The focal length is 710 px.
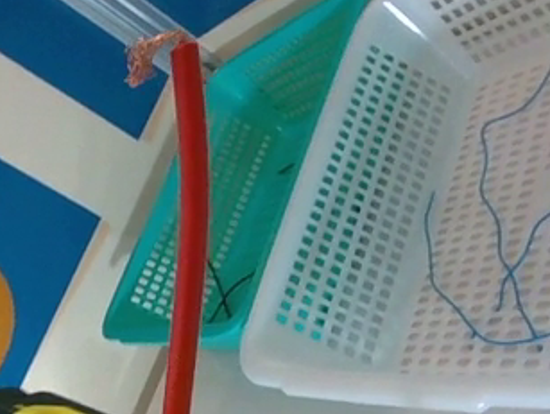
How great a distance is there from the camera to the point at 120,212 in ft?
2.731

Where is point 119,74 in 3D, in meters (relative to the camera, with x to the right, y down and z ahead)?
(-0.191, -0.162, 0.853)

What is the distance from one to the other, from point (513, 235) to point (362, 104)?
15.5cm

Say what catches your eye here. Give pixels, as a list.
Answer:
- red cable (183, 267)

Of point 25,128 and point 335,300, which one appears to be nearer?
point 335,300

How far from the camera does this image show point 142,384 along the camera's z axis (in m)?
0.823

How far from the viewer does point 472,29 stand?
1.930ft

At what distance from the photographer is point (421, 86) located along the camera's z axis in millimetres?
600

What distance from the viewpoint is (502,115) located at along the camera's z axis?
1.853 ft

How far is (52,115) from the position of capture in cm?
79.8

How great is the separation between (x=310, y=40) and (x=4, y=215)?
376mm

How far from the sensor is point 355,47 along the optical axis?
588 millimetres

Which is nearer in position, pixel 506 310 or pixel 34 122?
pixel 506 310

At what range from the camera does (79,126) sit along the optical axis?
2.673 ft

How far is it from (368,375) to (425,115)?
27.6 centimetres

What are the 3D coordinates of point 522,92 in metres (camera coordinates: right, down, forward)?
(0.180, -0.084, 0.562)

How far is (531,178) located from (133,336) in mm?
364
